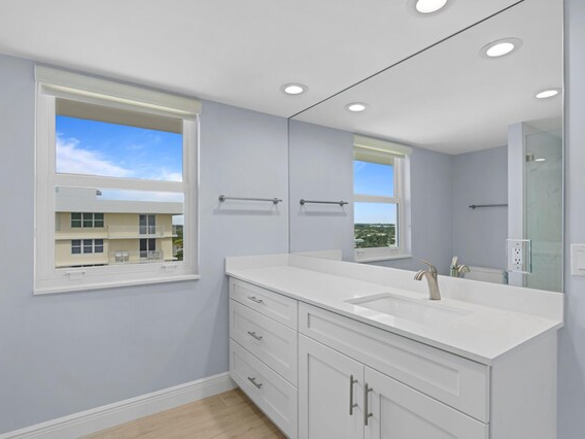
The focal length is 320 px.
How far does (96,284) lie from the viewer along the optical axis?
2.09 meters

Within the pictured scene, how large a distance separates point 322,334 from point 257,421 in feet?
3.32

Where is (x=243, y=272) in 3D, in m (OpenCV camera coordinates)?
(-0.37, 0.41, 2.50)

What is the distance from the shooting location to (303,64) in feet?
6.33

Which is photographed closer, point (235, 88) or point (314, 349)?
point (314, 349)

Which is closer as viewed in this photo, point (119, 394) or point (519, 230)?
point (519, 230)

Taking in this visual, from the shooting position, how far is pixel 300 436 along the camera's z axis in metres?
1.70

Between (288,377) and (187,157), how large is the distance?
1.71 m

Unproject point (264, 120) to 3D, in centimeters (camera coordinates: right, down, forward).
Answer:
(-24, -85, 278)

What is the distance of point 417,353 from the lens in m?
1.11

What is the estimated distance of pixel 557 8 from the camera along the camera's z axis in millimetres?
1255

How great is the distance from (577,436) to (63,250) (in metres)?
2.74

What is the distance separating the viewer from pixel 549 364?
1.19 meters

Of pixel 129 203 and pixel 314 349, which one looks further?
pixel 129 203

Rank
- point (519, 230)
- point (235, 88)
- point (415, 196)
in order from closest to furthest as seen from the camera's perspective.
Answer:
point (519, 230) < point (415, 196) < point (235, 88)

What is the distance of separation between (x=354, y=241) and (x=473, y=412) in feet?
4.66

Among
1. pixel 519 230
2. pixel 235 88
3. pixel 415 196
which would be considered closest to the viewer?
pixel 519 230

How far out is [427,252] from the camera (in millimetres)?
1748

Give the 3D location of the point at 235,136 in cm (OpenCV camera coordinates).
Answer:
(-46, -67, 262)

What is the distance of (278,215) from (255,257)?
0.41 metres

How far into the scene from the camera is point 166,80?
2.17 meters

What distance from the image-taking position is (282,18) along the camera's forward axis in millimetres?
1502

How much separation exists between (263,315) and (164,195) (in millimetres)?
1143
